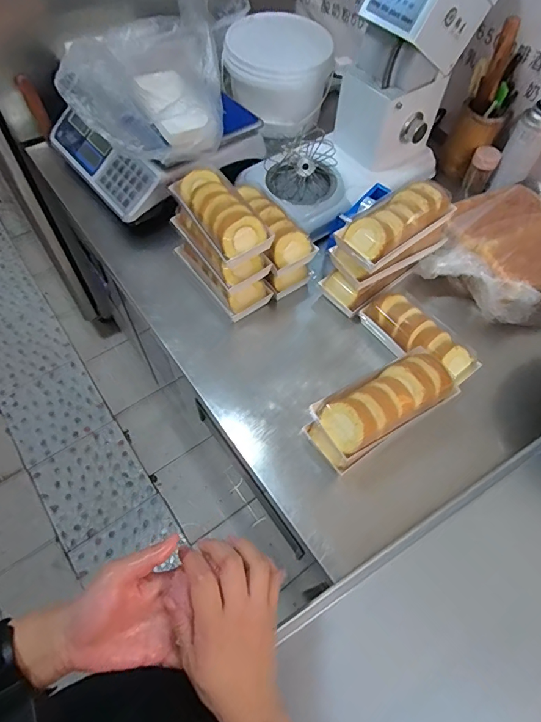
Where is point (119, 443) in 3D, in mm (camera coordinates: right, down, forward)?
(-497, 270, 1411)

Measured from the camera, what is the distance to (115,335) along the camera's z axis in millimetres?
1619

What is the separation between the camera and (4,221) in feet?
6.050

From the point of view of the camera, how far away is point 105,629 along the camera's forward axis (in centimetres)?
34.4

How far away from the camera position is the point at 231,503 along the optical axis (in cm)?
132.6

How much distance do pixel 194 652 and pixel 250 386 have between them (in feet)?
1.273

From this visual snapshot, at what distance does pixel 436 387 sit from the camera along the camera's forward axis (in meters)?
0.550

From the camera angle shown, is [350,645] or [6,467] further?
[6,467]

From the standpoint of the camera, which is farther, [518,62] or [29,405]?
[29,405]

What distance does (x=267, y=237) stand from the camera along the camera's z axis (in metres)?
0.628

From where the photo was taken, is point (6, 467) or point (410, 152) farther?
point (6, 467)

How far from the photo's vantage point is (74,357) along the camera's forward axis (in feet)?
5.111

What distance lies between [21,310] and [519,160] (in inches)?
66.15

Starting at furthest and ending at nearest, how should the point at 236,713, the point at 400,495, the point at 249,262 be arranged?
the point at 249,262 > the point at 400,495 > the point at 236,713

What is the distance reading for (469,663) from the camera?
0.546 m

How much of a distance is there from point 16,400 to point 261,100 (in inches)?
48.16

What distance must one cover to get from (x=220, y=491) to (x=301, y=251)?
89.3cm

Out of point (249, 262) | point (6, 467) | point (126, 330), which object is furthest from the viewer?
point (126, 330)

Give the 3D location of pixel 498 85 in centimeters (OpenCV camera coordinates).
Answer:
(42.1, -50.8, 79.2)

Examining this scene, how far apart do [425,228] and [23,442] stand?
1.370m

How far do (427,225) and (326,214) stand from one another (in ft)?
0.740

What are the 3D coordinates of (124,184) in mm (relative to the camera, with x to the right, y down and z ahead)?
(-278, -337, 818)

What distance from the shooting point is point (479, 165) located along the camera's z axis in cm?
86.7
